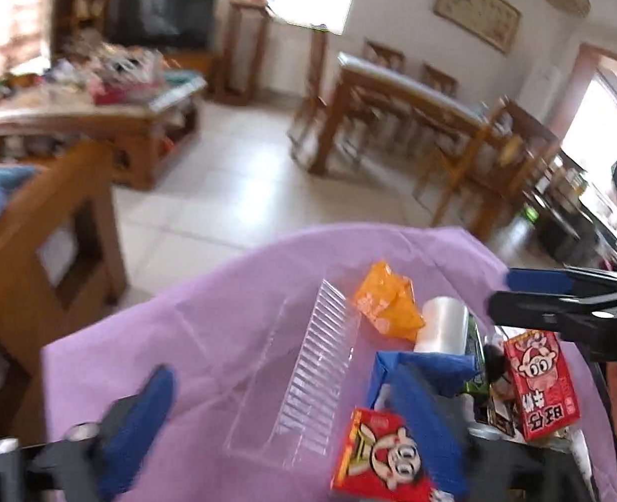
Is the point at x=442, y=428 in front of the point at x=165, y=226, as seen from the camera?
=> yes
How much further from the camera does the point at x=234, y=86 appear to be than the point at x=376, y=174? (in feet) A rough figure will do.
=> 2 feet
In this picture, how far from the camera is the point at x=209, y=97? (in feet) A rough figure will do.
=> 9 feet
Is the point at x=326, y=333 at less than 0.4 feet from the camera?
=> no
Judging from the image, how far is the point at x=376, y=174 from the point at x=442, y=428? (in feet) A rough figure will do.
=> 8 feet
